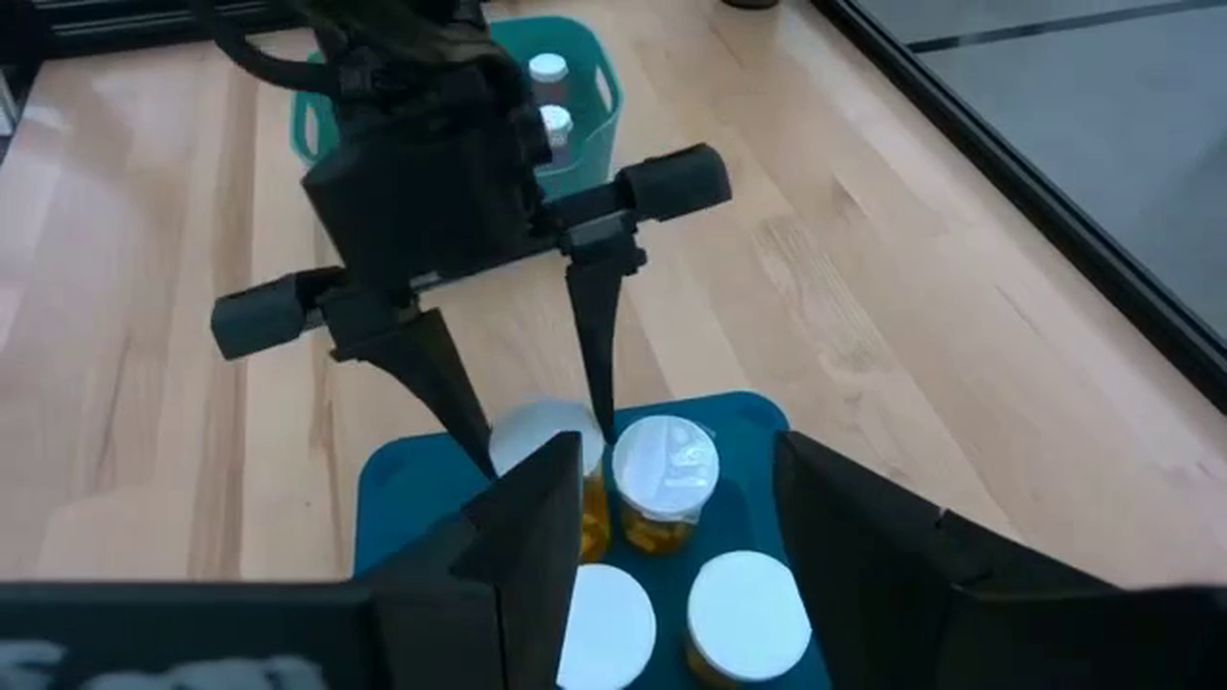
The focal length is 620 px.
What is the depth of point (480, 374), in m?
0.364
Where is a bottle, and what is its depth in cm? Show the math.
Position in the image: (666, 460)
Edge pixels: (616, 484), (716, 484)
Apparent size = 716 - 616 = 100 px
True size ≈ 4.1 cm
Distance = focal length × true size / apparent size = 620 × 4.1 / 100 = 25.4 cm
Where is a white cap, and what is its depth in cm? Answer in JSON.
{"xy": [748, 621], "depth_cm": 22.2}
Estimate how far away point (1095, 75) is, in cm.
210.7
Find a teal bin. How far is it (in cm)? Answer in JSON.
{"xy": [533, 35], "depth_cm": 45.3}
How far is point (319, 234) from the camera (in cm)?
42.9
